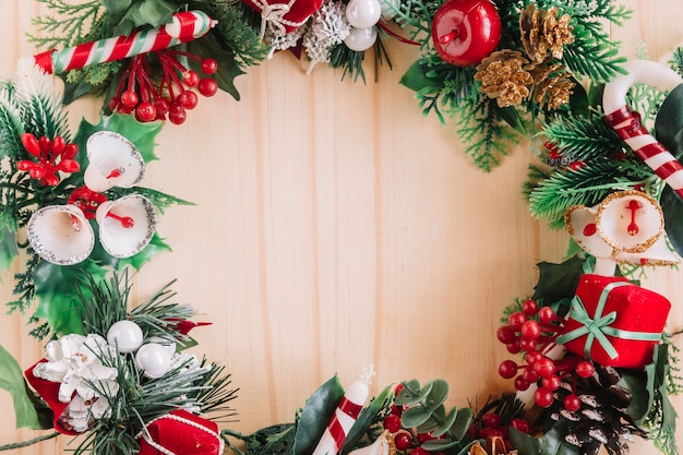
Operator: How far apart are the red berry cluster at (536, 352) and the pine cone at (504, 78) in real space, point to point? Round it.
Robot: Somewhere around 14 centimeters.
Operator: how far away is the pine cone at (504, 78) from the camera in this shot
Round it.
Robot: Its depth is about 53 centimeters.
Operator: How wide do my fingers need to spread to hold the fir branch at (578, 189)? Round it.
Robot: Probably around 2 centimeters.
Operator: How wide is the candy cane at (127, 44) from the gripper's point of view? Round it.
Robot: Something like 1 centimeter.
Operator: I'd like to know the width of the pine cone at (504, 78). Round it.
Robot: 3 centimeters wide.
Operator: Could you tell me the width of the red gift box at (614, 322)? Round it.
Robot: That'd be about 5 centimeters.
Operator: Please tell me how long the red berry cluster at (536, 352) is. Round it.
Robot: I'd put the red berry cluster at (536, 352) at 6 centimeters.
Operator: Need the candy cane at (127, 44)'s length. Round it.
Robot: Approximately 9 centimeters.
